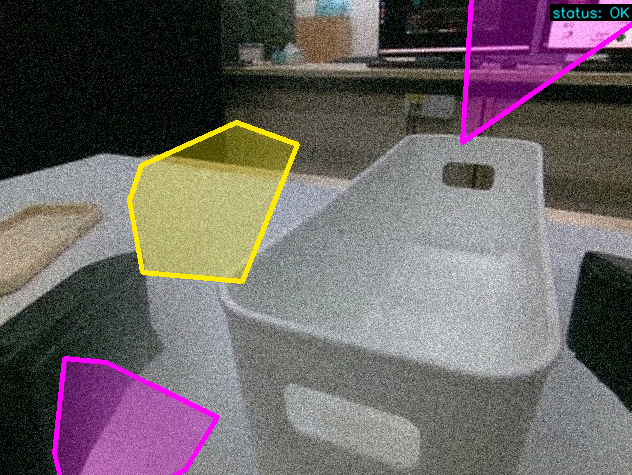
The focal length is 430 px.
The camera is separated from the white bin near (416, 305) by 11.4 in.
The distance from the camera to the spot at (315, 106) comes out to 66.2 in.
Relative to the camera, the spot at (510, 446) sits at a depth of 4.3 in.
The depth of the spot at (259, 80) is 53.9 in.
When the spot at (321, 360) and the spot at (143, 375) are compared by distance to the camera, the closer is the spot at (321, 360).
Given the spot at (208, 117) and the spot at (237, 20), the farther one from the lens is the spot at (237, 20).
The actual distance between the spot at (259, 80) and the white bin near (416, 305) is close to 48.7 in.
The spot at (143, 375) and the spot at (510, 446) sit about 7.8 in from each other.
